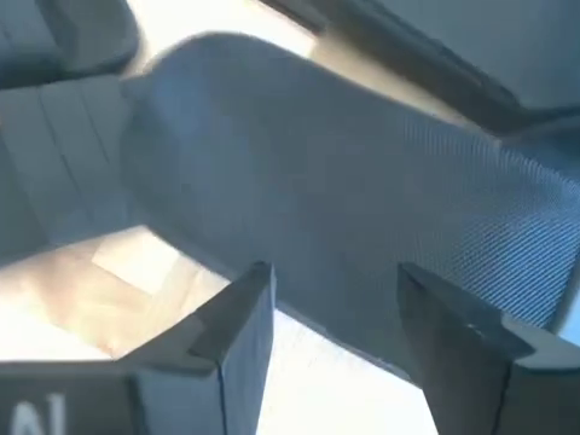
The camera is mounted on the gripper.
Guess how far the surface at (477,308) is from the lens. 7.1 centimetres
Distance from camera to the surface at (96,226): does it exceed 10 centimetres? yes
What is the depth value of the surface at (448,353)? 7.8 centimetres
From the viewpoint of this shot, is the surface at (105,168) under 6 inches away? no
